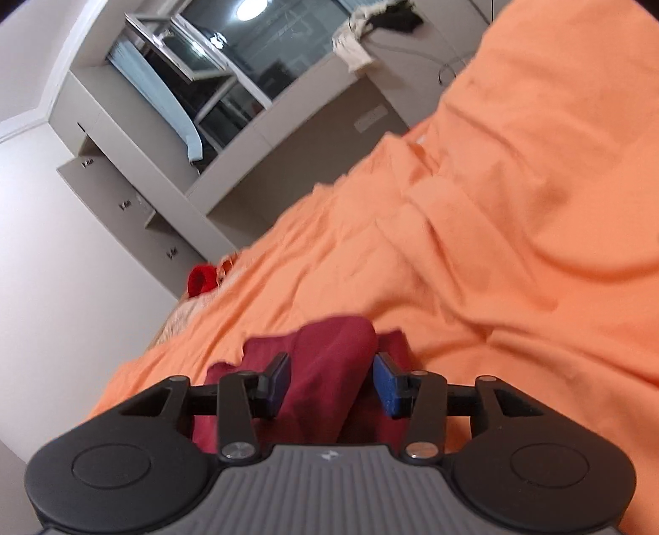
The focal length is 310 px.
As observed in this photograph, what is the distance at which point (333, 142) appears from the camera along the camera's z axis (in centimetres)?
205.5

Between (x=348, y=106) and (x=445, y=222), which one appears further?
(x=348, y=106)

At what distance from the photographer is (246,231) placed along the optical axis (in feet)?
7.19

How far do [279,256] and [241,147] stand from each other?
1.37m

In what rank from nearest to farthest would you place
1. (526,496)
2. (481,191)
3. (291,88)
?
1. (526,496)
2. (481,191)
3. (291,88)

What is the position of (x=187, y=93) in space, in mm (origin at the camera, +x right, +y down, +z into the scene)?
(-1114, -1392, 2023)

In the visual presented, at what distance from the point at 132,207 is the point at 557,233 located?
254.0 centimetres

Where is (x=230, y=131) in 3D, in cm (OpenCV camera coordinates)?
(-79.6, -110.4, 227.5)

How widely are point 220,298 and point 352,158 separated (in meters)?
1.73

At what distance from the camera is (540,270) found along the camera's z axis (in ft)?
0.55

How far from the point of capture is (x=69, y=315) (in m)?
1.37

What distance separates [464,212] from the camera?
0.22m

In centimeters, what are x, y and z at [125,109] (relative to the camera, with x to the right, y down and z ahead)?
(-146.1, -116.5, 169.8)

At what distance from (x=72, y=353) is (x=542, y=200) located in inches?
80.46

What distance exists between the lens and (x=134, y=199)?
2069mm

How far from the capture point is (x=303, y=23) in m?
1.83

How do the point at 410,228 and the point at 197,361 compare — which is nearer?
the point at 410,228

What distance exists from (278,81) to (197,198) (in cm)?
111.1

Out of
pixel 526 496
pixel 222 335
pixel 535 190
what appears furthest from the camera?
pixel 222 335

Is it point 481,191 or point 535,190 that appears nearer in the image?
point 535,190

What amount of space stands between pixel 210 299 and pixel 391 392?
41.65 inches

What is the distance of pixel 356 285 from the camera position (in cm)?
29.2

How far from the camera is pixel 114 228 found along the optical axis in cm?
184.9
